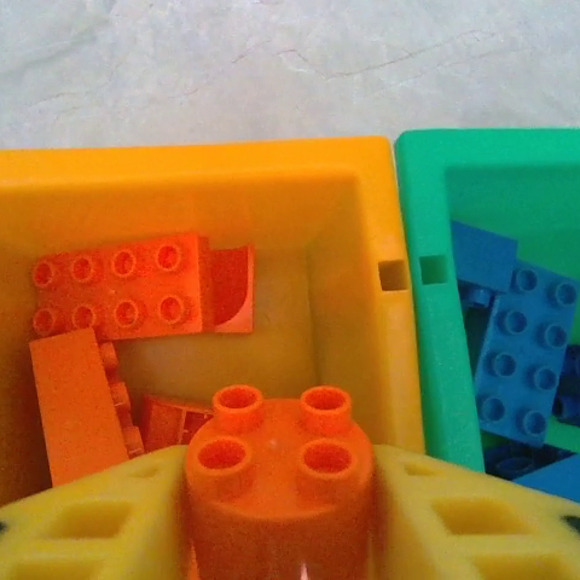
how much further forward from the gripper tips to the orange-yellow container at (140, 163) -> roughly 1.7 inches
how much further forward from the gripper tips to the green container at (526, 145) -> roughly 2.1 inches
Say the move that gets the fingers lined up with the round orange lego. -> 0.0 inches to the left; 0.5 inches up
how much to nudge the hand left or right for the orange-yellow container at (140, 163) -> 1.3 inches to the left
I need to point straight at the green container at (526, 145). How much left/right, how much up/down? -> 2.4 inches to the right; 2.1 inches up
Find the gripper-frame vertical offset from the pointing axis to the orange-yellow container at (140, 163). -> 2.0 inches up
